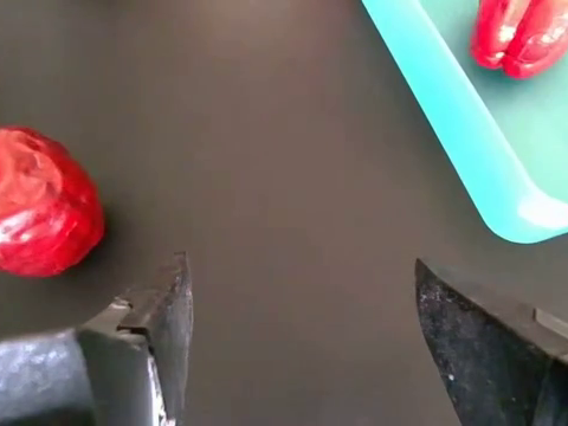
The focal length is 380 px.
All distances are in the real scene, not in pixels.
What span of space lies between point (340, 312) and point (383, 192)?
0.073 meters

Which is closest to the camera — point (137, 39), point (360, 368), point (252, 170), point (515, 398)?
point (515, 398)

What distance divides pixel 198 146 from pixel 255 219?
0.228ft

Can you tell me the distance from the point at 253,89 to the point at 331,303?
0.513ft

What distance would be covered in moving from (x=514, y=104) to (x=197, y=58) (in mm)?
219

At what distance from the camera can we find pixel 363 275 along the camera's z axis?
205 millimetres

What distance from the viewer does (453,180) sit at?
215mm

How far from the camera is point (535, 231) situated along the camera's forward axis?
17.6 centimetres

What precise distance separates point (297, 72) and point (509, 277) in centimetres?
18.3

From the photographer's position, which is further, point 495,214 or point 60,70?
point 60,70

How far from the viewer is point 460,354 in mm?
80

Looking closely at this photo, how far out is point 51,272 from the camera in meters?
0.203

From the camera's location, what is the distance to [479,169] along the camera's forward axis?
18.5 centimetres

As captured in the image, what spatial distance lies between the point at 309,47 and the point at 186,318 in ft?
0.766

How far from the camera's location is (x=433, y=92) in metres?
0.206

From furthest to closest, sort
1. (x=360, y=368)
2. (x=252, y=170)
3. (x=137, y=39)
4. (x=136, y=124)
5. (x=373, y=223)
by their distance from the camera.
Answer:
(x=137, y=39) → (x=136, y=124) → (x=252, y=170) → (x=373, y=223) → (x=360, y=368)

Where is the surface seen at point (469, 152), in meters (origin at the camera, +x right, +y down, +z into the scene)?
(0.092, -0.030, 0.190)

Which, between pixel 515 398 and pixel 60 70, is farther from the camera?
pixel 60 70

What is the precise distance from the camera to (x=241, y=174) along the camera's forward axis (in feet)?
0.801

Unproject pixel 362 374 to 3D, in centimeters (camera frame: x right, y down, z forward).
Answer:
(3.9, 7.9, 18.7)

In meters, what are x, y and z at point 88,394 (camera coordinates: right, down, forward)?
(-0.022, 0.020, 0.043)

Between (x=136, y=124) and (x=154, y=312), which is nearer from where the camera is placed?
(x=154, y=312)

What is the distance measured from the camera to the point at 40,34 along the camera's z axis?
0.341 meters
